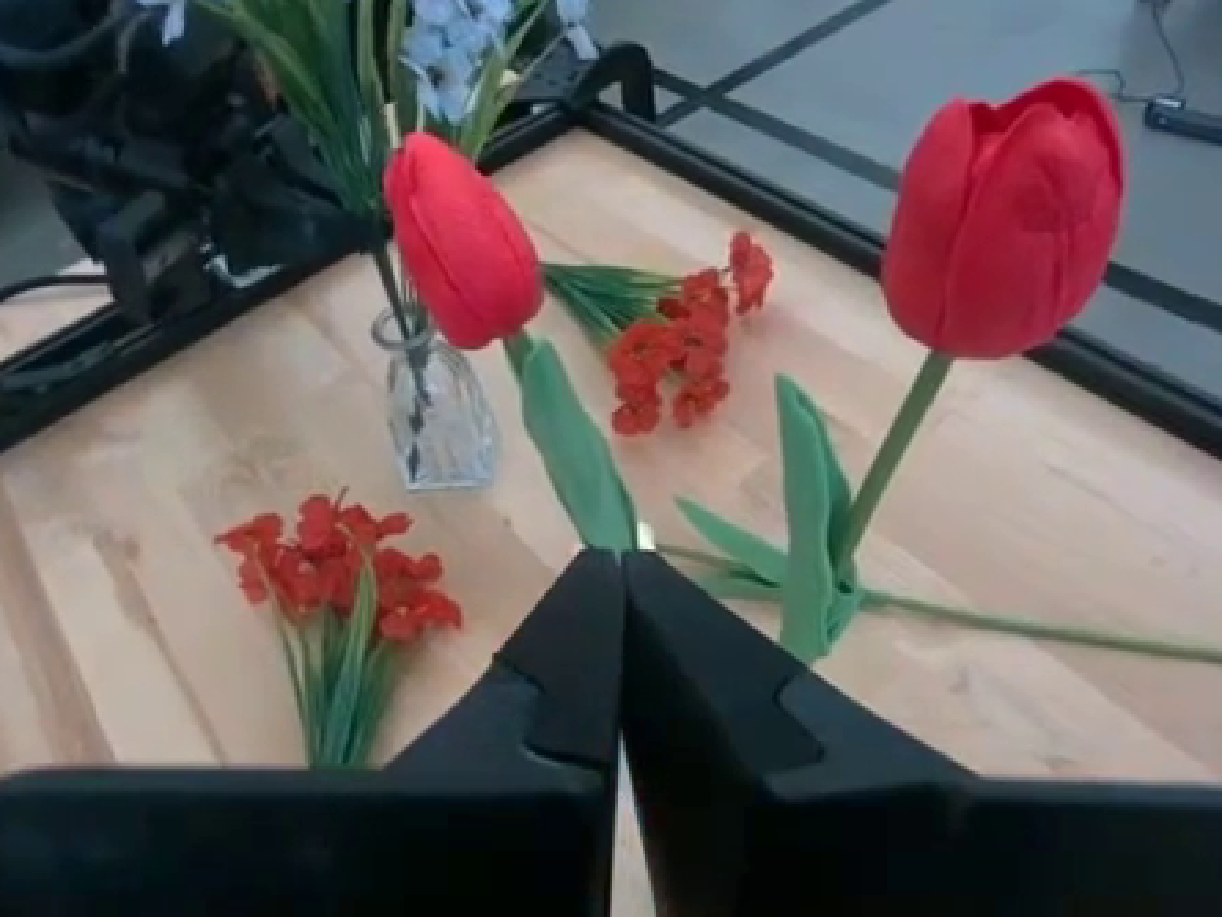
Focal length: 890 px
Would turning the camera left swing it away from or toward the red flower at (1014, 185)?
away from
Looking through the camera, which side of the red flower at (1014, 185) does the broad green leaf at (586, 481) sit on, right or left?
left
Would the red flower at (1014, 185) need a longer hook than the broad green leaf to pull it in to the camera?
no
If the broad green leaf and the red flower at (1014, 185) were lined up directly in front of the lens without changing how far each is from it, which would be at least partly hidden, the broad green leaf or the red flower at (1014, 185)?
the broad green leaf
